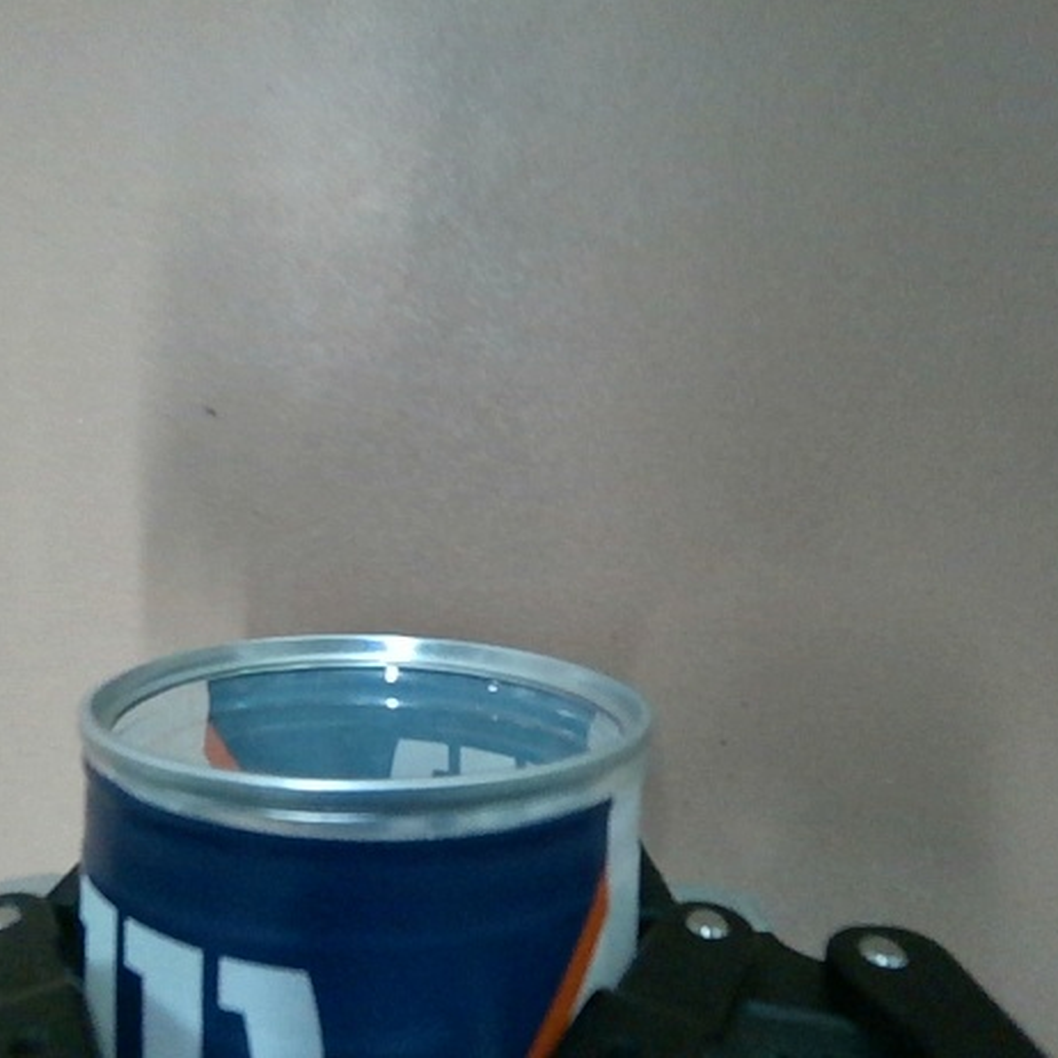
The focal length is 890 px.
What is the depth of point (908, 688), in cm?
17.1
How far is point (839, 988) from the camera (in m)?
0.104
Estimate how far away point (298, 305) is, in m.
0.180
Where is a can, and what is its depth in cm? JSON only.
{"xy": [362, 841], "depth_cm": 8.8}
